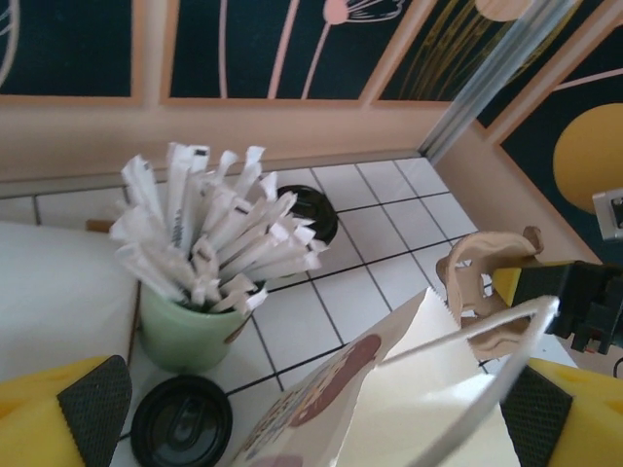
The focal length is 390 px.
The nearer to the camera, of pixel (x=536, y=233) and pixel (x=598, y=250), is pixel (x=536, y=233).
Looking through the camera, pixel (x=472, y=196) is about 810 mm away.
The range from the camera to pixel (x=241, y=178) is 309 mm.
The depth of pixel (x=226, y=39) is 443 mm.
Pixel (x=122, y=137) sits deeper in the scene than pixel (x=451, y=332), by 258 mm.
